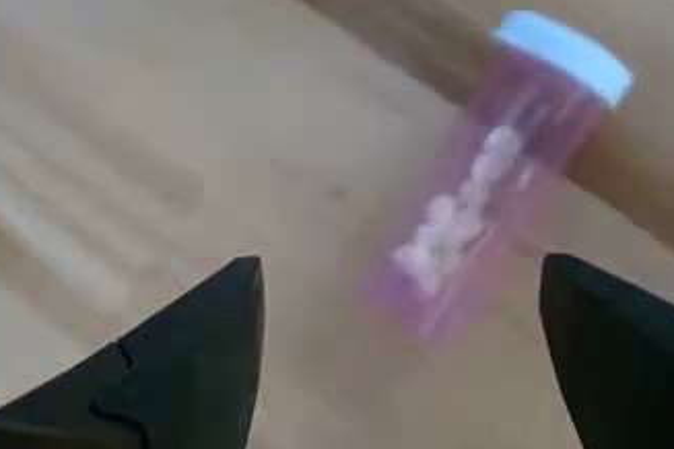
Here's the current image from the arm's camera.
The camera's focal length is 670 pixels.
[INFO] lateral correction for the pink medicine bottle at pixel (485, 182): right 0.019 m
